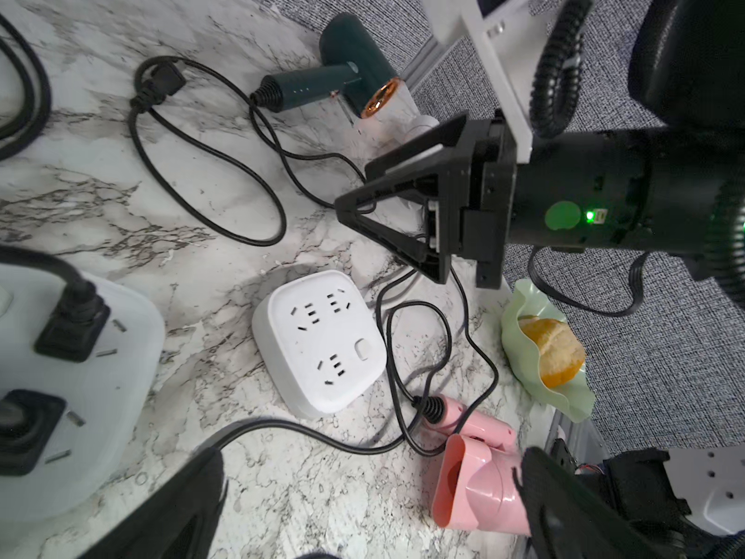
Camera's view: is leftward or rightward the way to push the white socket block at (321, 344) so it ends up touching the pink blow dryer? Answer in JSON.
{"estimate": "rightward"}

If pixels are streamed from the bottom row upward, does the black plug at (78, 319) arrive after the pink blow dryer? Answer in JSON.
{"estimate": "yes"}

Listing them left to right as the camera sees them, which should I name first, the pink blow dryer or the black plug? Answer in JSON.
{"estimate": "the black plug"}

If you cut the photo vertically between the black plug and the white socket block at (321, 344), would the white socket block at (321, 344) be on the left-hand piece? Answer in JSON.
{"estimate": "no"}

